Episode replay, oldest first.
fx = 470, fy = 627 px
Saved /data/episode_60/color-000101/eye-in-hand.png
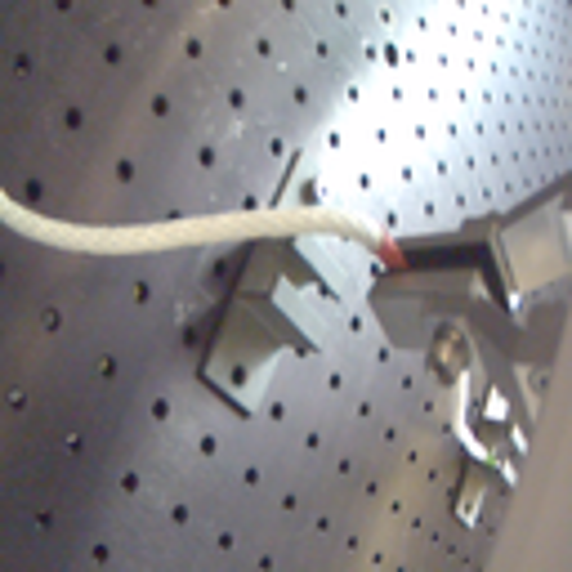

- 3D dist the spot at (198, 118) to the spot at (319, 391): 109 millimeters.
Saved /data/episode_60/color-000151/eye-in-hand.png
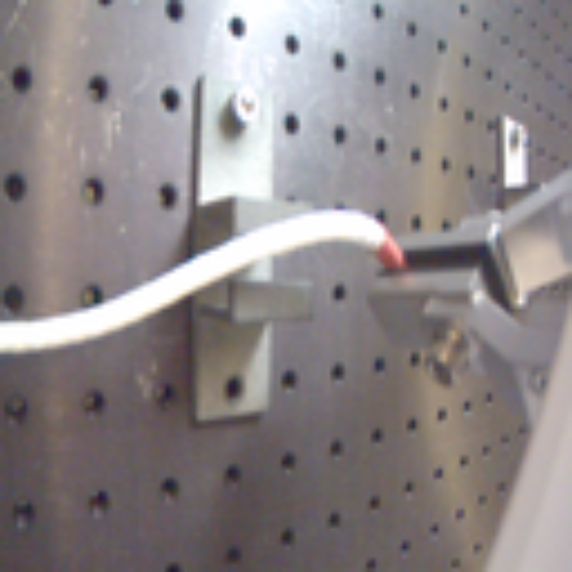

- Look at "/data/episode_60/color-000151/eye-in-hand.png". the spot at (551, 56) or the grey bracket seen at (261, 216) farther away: The spot at (551, 56).
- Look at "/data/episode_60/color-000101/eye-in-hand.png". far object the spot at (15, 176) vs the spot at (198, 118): The spot at (198, 118).
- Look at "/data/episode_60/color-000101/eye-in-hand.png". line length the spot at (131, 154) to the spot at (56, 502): 102 millimeters.
